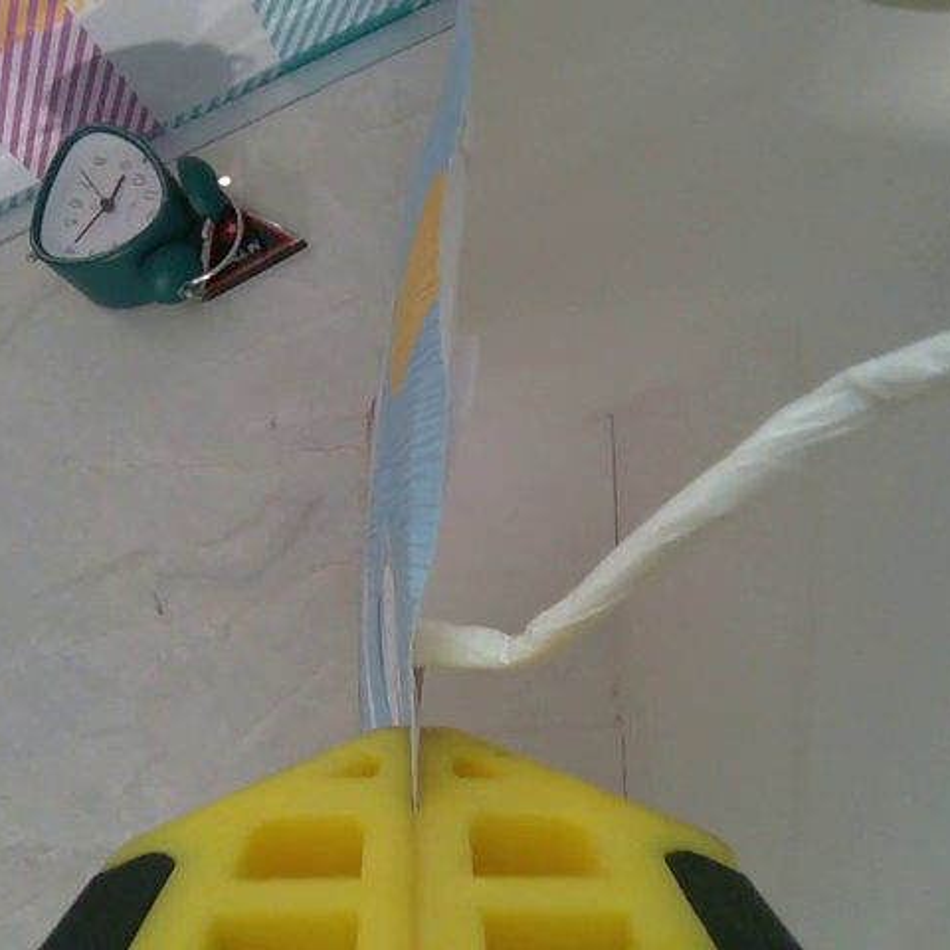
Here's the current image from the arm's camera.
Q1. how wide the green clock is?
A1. I'd say 9.4 cm.

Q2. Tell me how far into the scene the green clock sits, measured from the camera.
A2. Somewhere near 41.1 cm.

